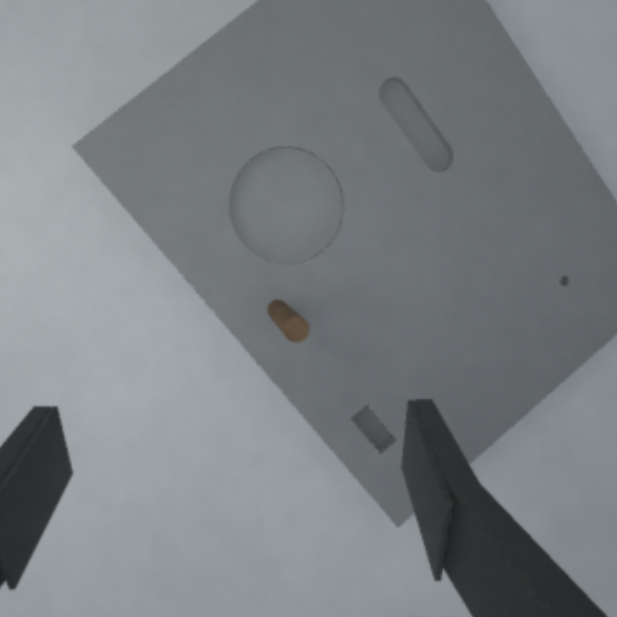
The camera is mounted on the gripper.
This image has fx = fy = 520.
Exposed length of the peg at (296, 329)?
approx. 42mm
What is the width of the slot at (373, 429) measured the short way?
approx. 9mm
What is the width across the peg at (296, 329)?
approx. 8mm
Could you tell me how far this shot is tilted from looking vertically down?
approx. 14°
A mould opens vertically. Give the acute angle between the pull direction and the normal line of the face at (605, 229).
approx. 0°
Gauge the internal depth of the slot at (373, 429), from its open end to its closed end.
approx. 7mm
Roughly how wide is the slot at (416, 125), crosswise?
approx. 12mm
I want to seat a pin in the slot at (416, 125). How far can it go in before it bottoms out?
approx. 4mm
